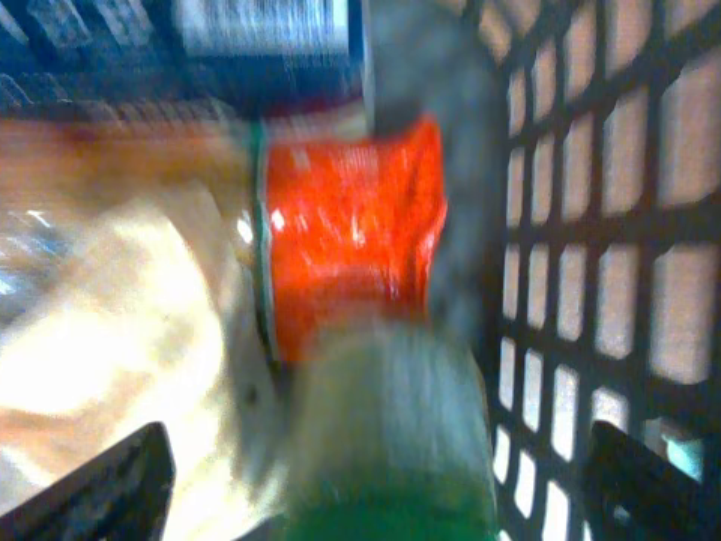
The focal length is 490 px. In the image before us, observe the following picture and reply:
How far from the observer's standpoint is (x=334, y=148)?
18.3 centimetres

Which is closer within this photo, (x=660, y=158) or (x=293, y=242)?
(x=660, y=158)

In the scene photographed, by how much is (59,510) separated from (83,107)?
0.131 m

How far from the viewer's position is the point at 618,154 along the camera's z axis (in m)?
0.115

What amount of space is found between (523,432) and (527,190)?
8.6 cm

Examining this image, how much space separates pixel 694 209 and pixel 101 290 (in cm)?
16.6

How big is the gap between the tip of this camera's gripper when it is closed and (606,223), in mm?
79

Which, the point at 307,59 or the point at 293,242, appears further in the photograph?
the point at 293,242

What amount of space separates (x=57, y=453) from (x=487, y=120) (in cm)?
20.0

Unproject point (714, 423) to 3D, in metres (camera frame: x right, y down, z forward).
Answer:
(0.065, 0.028, 0.085)

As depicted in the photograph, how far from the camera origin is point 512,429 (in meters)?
0.180

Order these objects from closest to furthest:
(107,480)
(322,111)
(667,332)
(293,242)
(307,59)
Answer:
(107,480)
(667,332)
(307,59)
(322,111)
(293,242)

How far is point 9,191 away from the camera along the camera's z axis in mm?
184

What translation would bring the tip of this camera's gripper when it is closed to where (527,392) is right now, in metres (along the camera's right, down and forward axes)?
(0.055, 0.009, 0.074)

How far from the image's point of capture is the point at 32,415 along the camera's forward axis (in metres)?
0.167

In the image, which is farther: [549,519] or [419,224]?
[419,224]

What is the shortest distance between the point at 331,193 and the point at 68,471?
0.132 metres

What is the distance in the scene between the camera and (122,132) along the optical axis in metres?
0.175

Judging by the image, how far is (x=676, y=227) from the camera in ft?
0.313

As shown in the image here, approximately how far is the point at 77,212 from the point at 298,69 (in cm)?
10.6

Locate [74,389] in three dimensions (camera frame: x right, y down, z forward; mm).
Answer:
(-94, 39, 164)

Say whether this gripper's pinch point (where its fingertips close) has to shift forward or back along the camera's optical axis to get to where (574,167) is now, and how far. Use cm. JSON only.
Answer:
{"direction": "forward", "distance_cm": 4.2}

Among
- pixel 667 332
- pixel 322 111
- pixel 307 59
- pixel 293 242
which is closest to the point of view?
pixel 667 332

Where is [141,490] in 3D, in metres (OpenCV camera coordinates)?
(-0.038, 0.038, 0.086)

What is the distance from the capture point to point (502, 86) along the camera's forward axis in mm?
188

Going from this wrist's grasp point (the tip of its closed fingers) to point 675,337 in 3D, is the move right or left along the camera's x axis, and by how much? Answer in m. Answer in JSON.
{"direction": "right", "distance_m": 0.060}

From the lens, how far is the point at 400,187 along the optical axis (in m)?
0.186
